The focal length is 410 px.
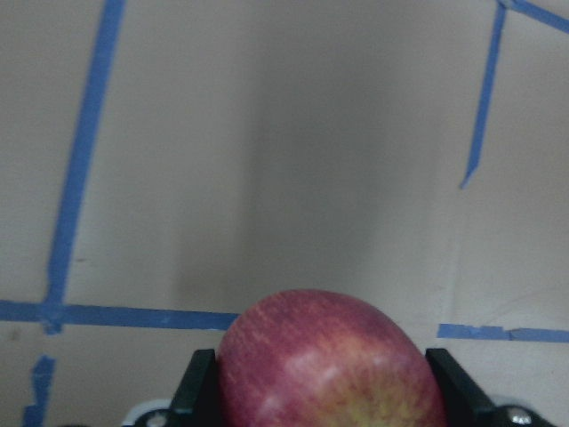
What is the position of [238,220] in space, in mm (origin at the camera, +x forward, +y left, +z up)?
(235, 27, -3)

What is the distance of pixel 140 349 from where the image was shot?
21.9 cm

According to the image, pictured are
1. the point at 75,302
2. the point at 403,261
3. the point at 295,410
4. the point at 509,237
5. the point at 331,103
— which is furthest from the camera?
the point at 509,237

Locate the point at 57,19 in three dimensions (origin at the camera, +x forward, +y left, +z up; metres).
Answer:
(0.200, 0.112, 0.096)

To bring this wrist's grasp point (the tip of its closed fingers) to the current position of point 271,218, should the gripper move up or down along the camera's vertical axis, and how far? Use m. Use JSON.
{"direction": "up", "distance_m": 0.056}

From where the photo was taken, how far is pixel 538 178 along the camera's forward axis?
12.18 inches

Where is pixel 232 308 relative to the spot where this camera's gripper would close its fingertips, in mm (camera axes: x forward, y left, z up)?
(75, 43, 4)

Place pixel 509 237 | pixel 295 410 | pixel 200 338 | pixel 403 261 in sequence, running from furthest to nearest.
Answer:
pixel 509 237 > pixel 403 261 > pixel 200 338 > pixel 295 410

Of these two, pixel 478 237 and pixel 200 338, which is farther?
pixel 478 237

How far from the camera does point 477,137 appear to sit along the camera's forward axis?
28.9 centimetres

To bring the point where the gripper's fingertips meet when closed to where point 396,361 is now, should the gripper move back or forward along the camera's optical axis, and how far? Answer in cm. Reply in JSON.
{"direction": "back", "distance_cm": 2.8}

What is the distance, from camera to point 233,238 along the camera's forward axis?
23.4cm

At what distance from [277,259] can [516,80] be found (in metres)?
0.218

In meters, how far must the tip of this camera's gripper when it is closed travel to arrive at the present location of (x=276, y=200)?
0.106

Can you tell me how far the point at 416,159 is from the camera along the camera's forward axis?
27.3cm

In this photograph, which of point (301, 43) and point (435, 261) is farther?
point (435, 261)

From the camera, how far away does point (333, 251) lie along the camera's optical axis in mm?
255

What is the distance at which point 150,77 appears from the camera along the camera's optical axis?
0.216 meters

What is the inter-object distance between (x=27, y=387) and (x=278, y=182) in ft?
0.544

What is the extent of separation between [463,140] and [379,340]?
7.82 inches

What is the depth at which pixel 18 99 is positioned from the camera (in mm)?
196

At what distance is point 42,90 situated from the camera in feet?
0.654

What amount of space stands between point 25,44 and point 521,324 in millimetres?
362

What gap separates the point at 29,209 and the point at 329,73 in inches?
7.05

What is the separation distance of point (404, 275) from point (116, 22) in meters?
0.224

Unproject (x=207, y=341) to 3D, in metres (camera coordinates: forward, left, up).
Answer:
(0.231, 0.044, -0.071)

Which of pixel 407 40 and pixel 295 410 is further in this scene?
pixel 407 40
